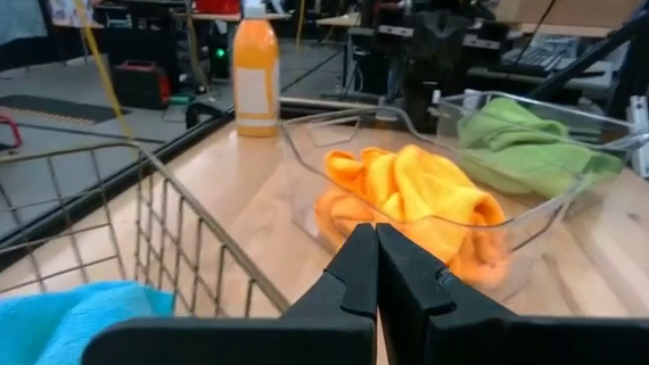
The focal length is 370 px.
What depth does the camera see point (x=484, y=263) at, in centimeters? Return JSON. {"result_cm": 31.3}
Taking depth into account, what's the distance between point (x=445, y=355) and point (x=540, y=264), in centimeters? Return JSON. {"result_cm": 37.3}
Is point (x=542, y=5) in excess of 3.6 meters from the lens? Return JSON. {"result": false}
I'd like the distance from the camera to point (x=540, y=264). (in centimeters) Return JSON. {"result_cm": 36.2}
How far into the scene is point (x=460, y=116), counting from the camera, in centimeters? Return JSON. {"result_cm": 54.0}
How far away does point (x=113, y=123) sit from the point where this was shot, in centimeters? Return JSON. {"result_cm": 346.9}
